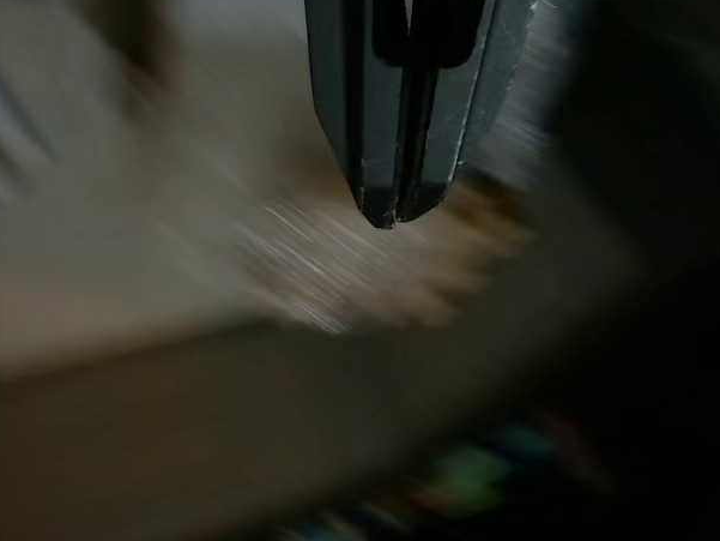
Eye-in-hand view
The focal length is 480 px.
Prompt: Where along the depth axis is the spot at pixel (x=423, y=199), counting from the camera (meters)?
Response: About 0.098 meters from the camera.

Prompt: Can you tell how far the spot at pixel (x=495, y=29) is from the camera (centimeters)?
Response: Maybe 6.7 centimeters.

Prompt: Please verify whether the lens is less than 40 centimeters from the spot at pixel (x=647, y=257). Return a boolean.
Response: False

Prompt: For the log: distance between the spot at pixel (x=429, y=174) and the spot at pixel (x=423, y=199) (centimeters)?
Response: Straight line: 1.1 centimeters.

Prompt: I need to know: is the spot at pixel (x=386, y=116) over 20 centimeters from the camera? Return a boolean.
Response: False

